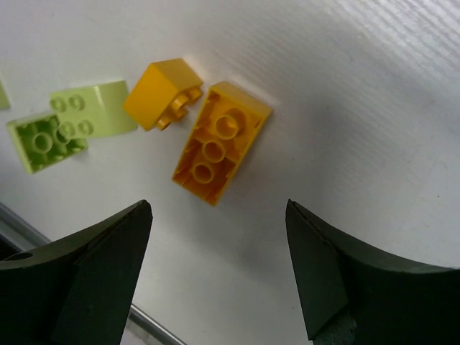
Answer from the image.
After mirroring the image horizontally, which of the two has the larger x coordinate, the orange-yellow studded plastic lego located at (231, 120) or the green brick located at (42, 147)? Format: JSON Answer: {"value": "the green brick"}
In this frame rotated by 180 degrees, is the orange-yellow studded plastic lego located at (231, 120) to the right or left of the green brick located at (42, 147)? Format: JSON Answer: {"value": "left"}
